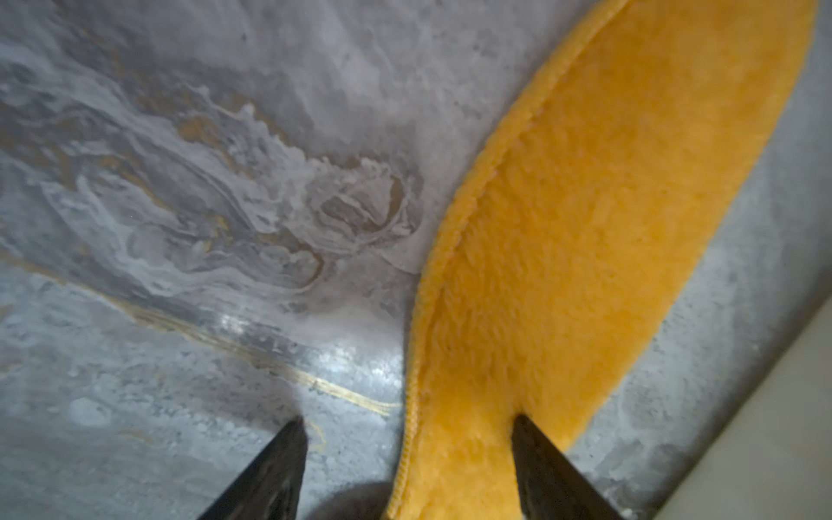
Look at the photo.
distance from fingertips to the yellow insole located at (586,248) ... 7 cm
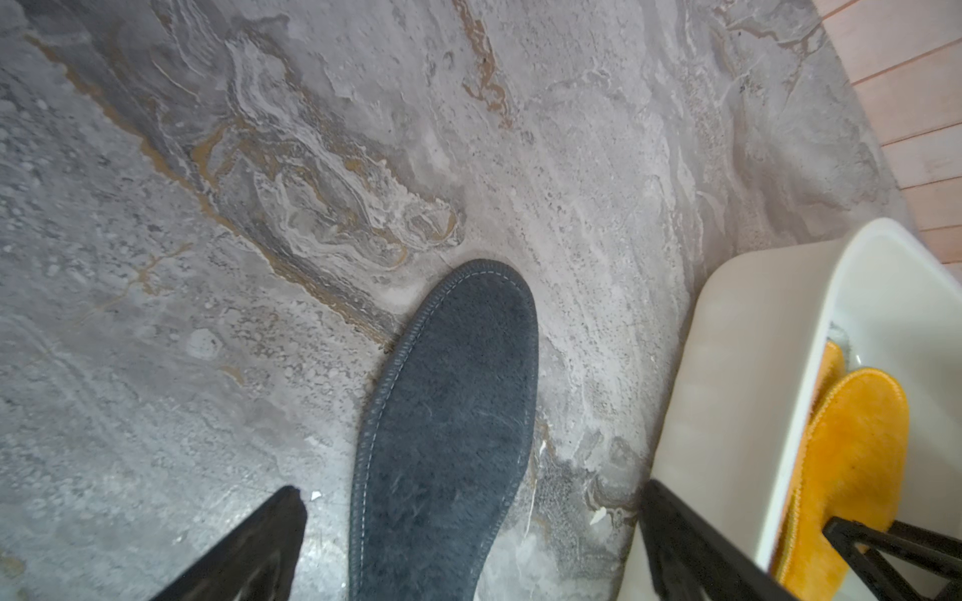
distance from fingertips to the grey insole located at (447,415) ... 6 cm
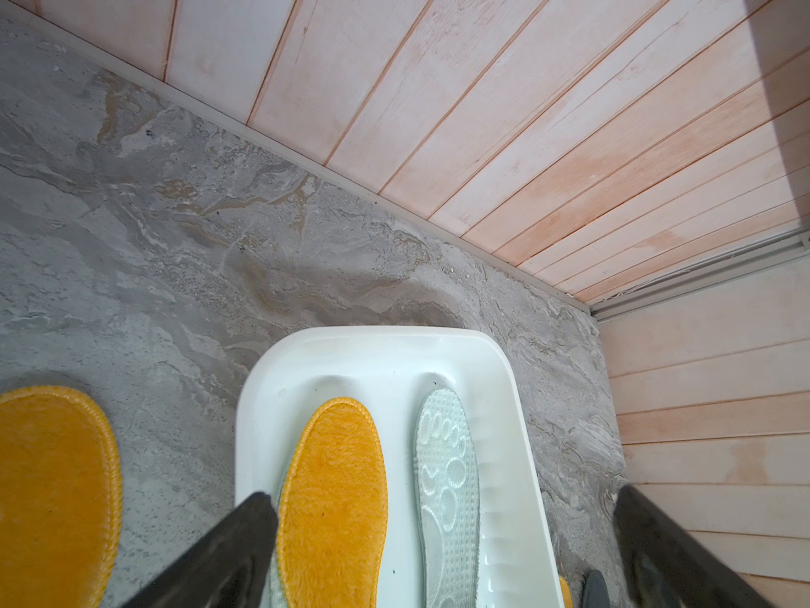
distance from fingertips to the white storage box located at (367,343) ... 17 cm
